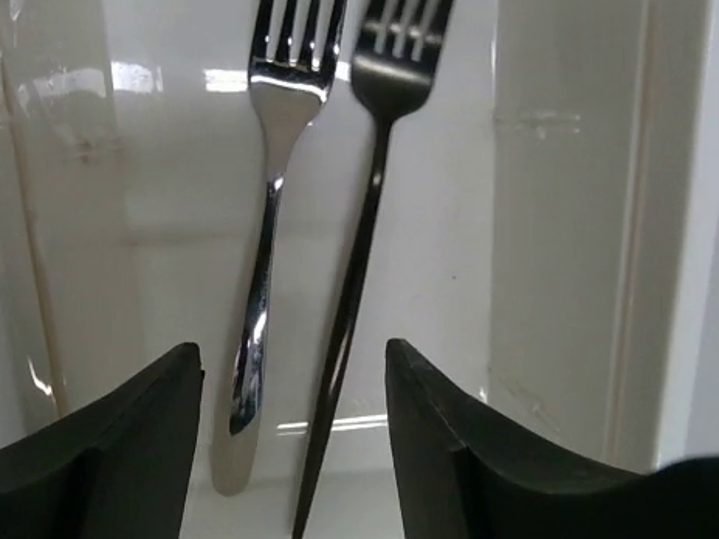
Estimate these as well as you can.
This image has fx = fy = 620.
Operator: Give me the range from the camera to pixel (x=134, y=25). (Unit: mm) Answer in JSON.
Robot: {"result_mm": 176}
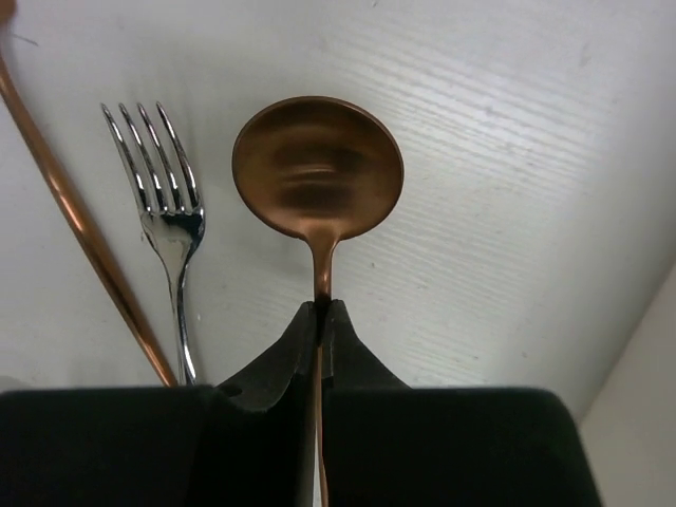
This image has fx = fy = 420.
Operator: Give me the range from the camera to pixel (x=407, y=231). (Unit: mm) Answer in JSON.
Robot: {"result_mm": 172}
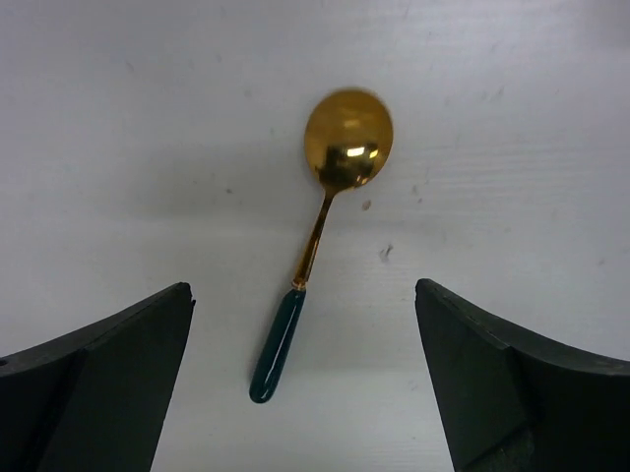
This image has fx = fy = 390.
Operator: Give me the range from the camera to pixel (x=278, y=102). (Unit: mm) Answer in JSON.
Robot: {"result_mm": 176}
